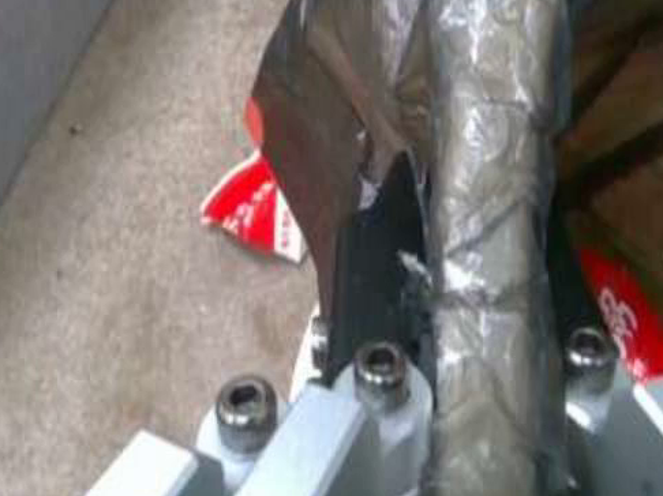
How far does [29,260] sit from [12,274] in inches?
0.62

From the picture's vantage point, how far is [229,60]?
2.248 feet

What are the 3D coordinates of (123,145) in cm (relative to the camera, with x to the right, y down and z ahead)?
(-20.1, -7.5, 64.6)

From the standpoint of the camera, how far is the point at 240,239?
1.816ft

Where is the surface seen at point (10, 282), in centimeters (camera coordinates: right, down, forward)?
(-28.1, 2.3, 59.0)

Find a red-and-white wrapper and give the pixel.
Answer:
[254,200]

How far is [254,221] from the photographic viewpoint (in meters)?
0.549

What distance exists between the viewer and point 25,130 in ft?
2.064

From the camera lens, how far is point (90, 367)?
55.4 centimetres

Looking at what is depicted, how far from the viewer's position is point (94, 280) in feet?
1.928

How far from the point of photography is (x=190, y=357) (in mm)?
553

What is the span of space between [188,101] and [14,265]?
7.73 inches

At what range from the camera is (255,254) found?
1.934 feet

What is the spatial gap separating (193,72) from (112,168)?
11.1cm
